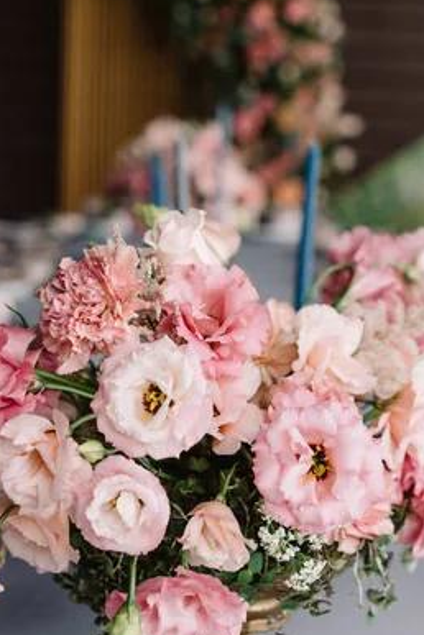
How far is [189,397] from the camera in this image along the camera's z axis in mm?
738

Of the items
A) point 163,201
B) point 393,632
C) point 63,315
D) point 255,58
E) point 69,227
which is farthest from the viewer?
point 255,58

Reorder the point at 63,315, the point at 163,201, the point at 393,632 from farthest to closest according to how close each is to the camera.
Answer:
the point at 163,201, the point at 393,632, the point at 63,315

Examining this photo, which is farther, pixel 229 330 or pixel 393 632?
pixel 393 632

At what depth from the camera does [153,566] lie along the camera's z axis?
81 centimetres

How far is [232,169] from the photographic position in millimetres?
3687

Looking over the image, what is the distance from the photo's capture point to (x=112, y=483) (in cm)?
75

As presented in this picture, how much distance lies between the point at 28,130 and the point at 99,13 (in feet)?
2.32

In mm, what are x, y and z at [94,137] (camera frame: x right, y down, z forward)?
(-559, -860, 5369)

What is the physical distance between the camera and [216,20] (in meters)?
5.01

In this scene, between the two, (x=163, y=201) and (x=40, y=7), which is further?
(x=40, y=7)

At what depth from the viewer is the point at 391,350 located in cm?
84

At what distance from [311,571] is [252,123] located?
170 inches

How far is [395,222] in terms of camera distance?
5.85 metres

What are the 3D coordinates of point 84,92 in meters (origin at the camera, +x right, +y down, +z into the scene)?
(-0.60, -1.06, 5.33)

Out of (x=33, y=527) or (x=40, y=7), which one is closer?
(x=33, y=527)

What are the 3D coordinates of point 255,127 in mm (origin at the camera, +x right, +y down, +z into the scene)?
(194, -849, 5025)

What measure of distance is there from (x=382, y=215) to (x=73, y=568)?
501cm

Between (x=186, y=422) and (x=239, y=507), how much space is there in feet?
0.32

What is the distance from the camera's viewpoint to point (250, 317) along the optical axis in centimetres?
78

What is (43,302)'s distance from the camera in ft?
2.60

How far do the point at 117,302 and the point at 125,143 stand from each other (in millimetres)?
4694

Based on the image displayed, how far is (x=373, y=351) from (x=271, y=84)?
432 cm
